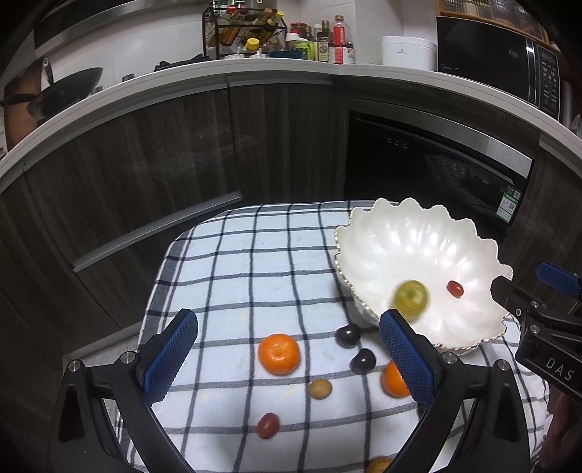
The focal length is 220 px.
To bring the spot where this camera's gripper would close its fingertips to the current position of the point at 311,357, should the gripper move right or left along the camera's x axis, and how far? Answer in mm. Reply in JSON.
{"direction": "right", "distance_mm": 28}

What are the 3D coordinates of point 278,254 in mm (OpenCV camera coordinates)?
(-14, 12, 357)

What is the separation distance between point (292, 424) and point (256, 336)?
4.46 inches

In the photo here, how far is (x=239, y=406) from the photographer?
18.1 cm

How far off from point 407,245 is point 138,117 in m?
0.629

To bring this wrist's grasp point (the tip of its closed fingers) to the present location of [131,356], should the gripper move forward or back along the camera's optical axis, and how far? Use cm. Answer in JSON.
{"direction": "back", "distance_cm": 6.8}

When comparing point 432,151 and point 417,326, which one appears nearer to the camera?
point 417,326

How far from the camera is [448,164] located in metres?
0.438

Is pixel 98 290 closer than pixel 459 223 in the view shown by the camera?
No

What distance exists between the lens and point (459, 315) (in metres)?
0.232

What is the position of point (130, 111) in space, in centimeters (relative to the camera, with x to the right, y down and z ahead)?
(-36.0, -31.1, 34.5)

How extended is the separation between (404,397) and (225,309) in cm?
24.3

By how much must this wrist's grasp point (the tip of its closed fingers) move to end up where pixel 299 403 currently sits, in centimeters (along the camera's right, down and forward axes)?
(1.3, 12.3, 5.5)

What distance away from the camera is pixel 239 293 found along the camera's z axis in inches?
11.70

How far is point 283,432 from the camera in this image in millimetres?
161

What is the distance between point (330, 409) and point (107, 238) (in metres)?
0.640

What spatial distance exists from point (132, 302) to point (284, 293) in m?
0.618

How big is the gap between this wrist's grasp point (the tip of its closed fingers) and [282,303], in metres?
0.160

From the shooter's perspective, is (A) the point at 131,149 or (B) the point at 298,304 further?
(A) the point at 131,149

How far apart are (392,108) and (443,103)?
0.543ft

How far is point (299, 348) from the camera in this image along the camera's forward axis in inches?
9.32

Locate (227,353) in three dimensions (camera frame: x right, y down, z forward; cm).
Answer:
(-6.9, 12.1, 22.9)

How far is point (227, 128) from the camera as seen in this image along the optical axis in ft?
1.699

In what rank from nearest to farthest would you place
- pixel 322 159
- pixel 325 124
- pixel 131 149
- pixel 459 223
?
pixel 459 223, pixel 131 149, pixel 325 124, pixel 322 159

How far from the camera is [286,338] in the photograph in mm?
215

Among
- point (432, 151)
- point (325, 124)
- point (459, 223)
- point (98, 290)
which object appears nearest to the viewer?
point (459, 223)

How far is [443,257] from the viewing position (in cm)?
31.8
